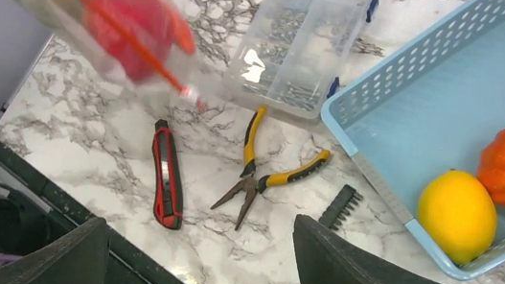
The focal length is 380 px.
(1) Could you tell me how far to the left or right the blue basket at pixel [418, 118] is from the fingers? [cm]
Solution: 24.3 right
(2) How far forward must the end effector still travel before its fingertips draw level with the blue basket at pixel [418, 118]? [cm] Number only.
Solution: 24.6
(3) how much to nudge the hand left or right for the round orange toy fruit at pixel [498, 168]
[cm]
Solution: 26.8 right
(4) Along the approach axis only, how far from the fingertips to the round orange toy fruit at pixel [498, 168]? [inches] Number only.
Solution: 5.6
